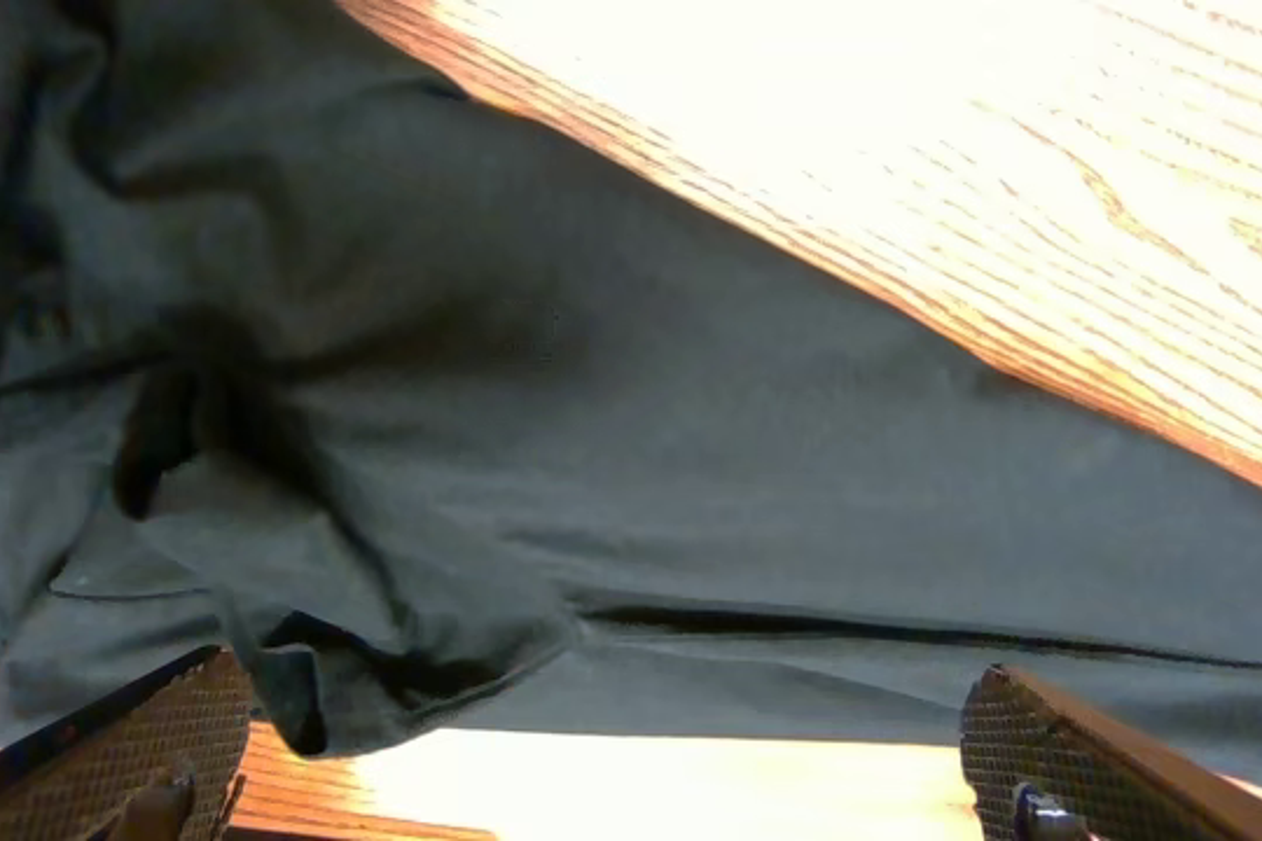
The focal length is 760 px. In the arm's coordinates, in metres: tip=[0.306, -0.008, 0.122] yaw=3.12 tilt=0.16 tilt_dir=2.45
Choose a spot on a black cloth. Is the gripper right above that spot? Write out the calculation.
Black cloth: pixel (370, 407)
Spot straight below the gripper: (550, 292)
Offset right in the picture ≈ -0.051 m
Offset up in the picture ≈ -0.031 m
Picture right, in the arm's axes = (cos(yaw), sin(yaw)) = (cos(3.12), sin(3.12)) = (-1.000, 0.022)
Picture up, in the arm's axes = (-sin(yaw), cos(yaw)) = (-0.022, -1.000)
Move = offset right * picture right + offset up * picture up = -0.051 * (-1.000, 0.022) + (-0.031) * (-0.022, -1.000) = (0.052, 0.030) m
New position = tip + move = (0.306, -0.008) + (0.052, 0.030) = (0.358, 0.022) m
Length of the move = sqrt(0.052^2 + 0.030^2) = 0.060 m
Lined up (within 0.02 m)? 0.060 >= 0.02, so no
